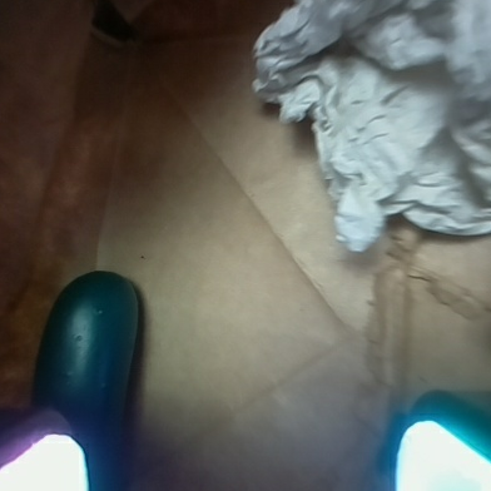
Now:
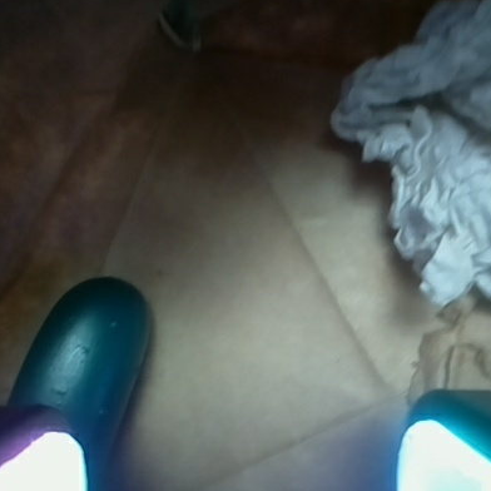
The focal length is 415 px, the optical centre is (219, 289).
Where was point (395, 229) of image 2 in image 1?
[328, 181]
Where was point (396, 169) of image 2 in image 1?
[316, 125]
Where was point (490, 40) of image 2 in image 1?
out of view
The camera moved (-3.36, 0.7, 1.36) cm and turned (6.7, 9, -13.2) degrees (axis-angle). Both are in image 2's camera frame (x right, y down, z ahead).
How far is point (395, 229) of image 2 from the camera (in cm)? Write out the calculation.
In image 1: (328, 181)
Lens distortion: small
Corrected for the turn = (328, 181) rotated by (-6.7, -9, 13.2) degrees = (275, 253)
Parallax in x = 275 - 395 = -120 px
Pixels from centre = 275 - 219 = 56 px
Depth = (focal length · move right - pixels from centre · move ahead) / parallax = (415 · (-3.36) - 56 · 1.36) / (-120) = (-1394.4 - 76.16) / (-120) = -1470.56 / (-120) = 12.3 cm
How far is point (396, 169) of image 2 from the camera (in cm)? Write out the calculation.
In image 1: (316, 125)
Lens distortion: small
Corrected for the turn = (316, 125) rotated by (-6.7, -9, 13.2) degrees = (275, 200)
Parallax in x = 275 - 396 = -121 px
Pixels from centre = 275 - 219 = 56 px
Depth = (focal length · move right - pixels from centre · move ahead) / parallax = (415 · (-3.36) - 56 · 1.36) / (-121) = (-1394.4 - 76.16) / (-121) = -1470.56 / (-121) = 12.2 cm
